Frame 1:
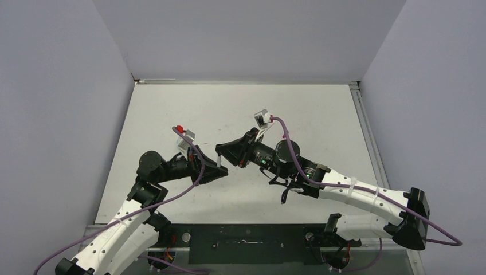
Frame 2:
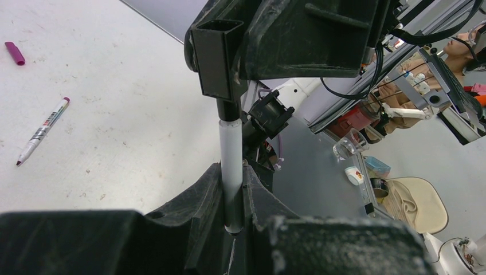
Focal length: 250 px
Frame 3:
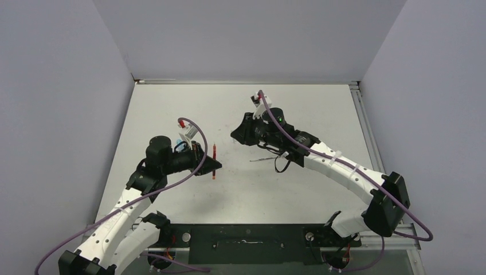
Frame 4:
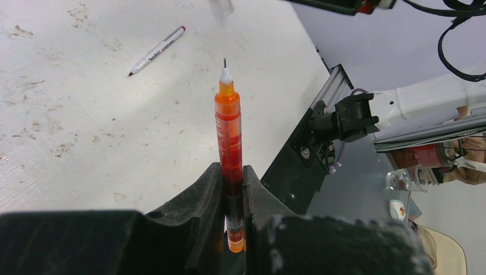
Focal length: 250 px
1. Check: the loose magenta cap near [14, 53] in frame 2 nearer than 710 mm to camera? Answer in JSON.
{"result": true}
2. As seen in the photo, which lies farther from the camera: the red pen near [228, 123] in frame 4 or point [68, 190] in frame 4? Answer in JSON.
{"result": "point [68, 190] in frame 4"}
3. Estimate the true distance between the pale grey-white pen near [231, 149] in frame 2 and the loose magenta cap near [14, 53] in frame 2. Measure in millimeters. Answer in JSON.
{"result_mm": 483}
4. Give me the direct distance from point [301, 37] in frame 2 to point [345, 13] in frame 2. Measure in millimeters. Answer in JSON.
{"result_mm": 37}
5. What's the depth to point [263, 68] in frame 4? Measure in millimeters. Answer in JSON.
{"result_mm": 523}
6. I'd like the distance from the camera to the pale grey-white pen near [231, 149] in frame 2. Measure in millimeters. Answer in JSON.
{"result_mm": 99}
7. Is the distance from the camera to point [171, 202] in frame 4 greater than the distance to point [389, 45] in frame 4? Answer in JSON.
{"result": false}
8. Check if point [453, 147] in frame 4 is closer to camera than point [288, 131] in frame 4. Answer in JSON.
{"result": false}
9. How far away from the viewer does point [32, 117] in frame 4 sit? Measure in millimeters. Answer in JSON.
{"result_mm": 254}
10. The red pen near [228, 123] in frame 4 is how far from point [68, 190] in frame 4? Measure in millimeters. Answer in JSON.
{"result_mm": 252}
